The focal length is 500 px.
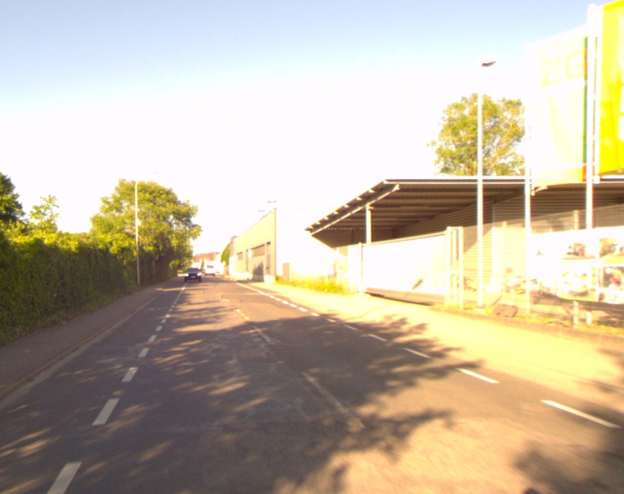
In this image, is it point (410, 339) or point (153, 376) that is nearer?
point (153, 376)

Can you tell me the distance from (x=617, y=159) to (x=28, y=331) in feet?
45.0

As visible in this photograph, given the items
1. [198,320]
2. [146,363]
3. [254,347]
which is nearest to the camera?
[146,363]

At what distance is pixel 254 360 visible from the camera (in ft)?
30.2

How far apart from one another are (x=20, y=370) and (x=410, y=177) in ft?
72.0

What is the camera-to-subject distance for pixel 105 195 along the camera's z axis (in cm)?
4286

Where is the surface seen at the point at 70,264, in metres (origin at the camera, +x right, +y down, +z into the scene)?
(-7.99, 0.56, 15.21)

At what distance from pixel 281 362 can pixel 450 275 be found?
32.8 ft

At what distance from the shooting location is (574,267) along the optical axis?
40.7ft

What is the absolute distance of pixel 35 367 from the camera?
778cm

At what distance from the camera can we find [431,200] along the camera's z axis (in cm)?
3326

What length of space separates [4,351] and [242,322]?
7480mm

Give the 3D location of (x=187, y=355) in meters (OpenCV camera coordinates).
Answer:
(-2.50, 2.14, 9.50)

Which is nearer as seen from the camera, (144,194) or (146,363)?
(146,363)

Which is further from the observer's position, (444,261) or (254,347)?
(444,261)

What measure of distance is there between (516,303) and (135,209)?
106 ft

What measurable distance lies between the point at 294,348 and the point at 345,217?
25.2 m

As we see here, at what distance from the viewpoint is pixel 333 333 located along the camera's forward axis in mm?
13651

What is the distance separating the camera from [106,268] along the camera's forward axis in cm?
2237

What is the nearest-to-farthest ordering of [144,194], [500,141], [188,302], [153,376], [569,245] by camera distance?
[153,376] → [569,245] → [188,302] → [144,194] → [500,141]

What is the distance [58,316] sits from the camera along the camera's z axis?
46.3 feet

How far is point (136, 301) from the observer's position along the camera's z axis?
76.0ft

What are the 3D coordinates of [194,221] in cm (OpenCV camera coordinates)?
(-1140, -244, 4648)
